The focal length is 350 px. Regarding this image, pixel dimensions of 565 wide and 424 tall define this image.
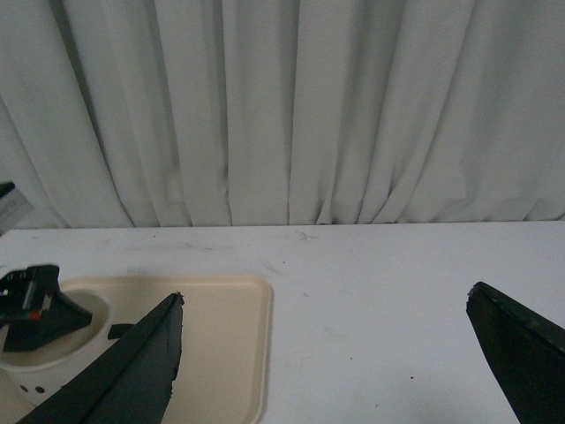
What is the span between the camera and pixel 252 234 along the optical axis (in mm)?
608

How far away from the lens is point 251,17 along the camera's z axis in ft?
1.357

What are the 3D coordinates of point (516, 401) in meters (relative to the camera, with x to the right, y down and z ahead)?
(0.056, 0.044, 0.083)

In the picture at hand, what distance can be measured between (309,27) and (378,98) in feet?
0.453

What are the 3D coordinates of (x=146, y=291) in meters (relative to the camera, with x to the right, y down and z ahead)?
(-0.190, 0.105, 0.488)

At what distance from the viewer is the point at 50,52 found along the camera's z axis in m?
0.446

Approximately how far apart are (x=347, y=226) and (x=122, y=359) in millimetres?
568

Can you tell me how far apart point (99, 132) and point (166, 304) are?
52.2 cm

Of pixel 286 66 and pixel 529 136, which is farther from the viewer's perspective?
pixel 529 136

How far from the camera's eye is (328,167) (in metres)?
0.537

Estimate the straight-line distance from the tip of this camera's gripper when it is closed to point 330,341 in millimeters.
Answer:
337

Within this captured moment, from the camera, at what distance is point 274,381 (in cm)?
36.8

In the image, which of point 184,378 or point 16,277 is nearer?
point 16,277

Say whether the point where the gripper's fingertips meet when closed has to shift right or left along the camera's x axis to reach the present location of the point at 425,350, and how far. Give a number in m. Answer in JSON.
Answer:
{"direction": "right", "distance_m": 0.154}

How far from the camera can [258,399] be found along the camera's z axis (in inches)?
13.58

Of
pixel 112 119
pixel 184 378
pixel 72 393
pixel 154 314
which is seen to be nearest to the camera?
pixel 72 393

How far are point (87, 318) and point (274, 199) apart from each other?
33.5cm

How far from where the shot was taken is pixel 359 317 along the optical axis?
17.39 inches

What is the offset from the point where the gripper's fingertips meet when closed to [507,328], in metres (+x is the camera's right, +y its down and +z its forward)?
(0.046, 0.004, -0.017)

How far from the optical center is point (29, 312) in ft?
0.872

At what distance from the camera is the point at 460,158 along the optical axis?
538 millimetres

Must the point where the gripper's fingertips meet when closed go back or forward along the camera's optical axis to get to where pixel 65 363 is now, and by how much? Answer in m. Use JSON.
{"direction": "forward", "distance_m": 0.190}

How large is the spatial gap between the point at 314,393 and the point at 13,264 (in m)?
0.510

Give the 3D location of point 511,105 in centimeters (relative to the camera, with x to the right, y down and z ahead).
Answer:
(31.9, -15.4, 48.5)

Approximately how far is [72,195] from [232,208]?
0.266 meters

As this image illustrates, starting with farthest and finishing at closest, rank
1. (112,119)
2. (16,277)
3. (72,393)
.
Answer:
1. (112,119)
2. (16,277)
3. (72,393)

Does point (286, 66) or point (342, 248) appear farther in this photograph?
point (342, 248)
